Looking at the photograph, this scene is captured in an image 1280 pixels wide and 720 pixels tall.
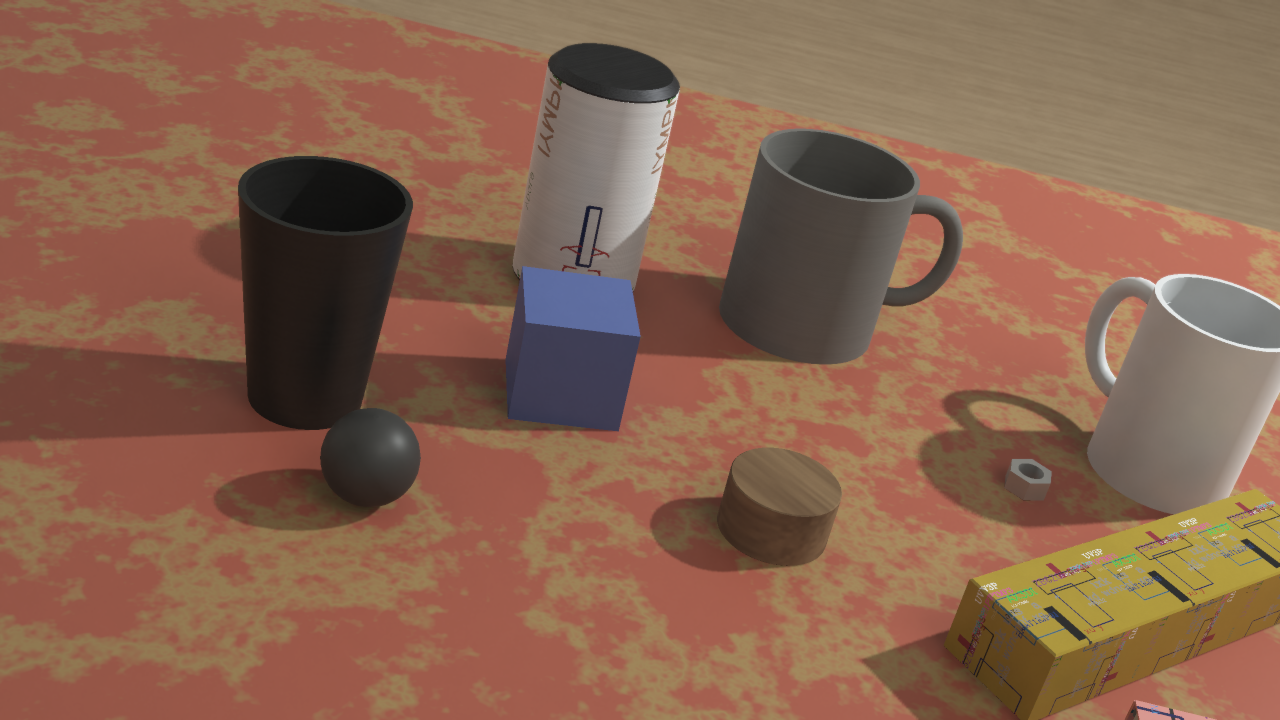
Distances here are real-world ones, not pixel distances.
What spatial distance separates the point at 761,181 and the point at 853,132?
0.33 meters

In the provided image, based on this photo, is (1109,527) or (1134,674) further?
(1109,527)

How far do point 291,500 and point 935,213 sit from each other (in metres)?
0.37

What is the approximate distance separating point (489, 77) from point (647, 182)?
308 mm

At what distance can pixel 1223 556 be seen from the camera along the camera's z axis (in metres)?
0.66

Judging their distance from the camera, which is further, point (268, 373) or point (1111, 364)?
point (1111, 364)

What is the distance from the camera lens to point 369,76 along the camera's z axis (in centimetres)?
101.3

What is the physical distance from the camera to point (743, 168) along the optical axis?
100.7 centimetres

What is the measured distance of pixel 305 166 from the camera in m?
0.67

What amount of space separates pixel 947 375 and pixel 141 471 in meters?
0.41

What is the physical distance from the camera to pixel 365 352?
0.66 m

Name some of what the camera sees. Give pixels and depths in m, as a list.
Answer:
- nut (1027, 479): 0.735 m
- ball (370, 457): 0.612 m

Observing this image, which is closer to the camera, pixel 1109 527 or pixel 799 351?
pixel 1109 527

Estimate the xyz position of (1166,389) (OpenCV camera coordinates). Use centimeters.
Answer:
(24.5, 1.4, 73.0)

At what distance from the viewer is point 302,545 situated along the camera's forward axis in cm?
60.8

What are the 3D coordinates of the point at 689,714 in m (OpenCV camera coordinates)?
(0.018, 0.129, 0.571)

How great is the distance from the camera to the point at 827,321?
796 mm

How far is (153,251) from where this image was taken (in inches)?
30.45
